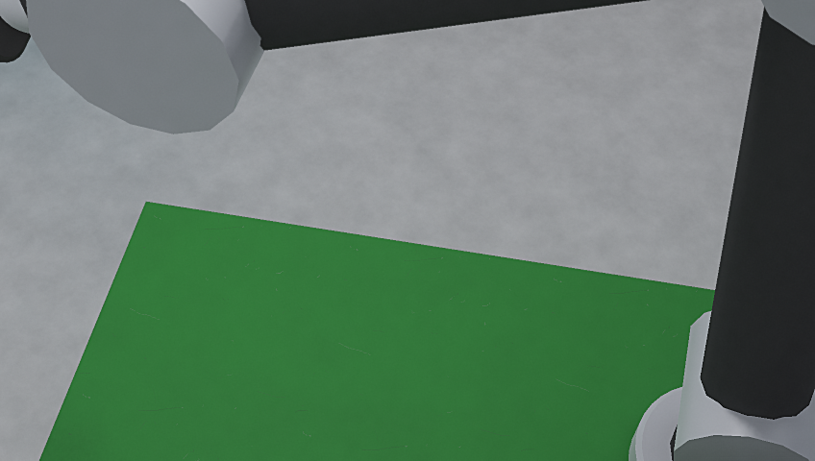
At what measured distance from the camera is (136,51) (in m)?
0.406

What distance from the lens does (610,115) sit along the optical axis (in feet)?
6.265

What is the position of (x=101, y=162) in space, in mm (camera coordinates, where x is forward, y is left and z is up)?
(1822, 541, 120)

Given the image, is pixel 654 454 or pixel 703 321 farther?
pixel 654 454

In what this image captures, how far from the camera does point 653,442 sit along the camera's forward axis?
0.755m

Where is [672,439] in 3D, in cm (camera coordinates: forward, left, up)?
(74.9, -19.2, -15.2)

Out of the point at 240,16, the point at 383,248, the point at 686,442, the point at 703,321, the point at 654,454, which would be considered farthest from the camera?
the point at 383,248

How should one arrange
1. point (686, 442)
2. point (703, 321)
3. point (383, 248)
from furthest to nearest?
point (383, 248)
point (703, 321)
point (686, 442)

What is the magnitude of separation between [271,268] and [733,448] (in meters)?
0.413

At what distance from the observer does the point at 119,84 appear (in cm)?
42.6

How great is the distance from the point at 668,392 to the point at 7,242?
1.278m

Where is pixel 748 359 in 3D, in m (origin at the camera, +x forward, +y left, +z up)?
(0.587, -0.194, -0.074)

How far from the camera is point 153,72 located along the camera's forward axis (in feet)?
1.357

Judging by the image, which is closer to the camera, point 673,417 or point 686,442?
point 686,442

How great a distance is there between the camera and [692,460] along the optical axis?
66.5 centimetres

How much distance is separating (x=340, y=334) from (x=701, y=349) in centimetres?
29.7

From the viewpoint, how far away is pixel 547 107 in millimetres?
1919

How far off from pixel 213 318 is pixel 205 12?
499mm

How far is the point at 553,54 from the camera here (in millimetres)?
2001

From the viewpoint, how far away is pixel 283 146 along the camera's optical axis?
6.074 ft

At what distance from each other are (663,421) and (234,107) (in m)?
0.475

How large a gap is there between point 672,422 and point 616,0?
0.452 metres
